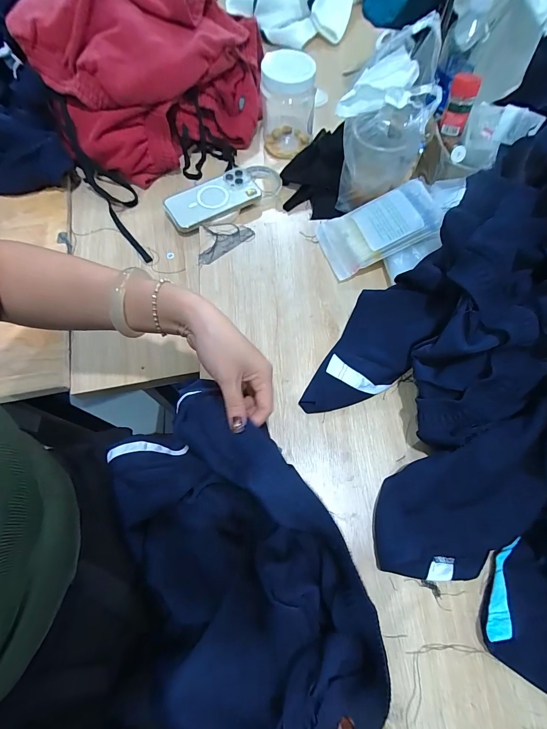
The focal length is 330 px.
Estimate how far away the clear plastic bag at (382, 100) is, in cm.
48.4
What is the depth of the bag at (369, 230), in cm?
49.9
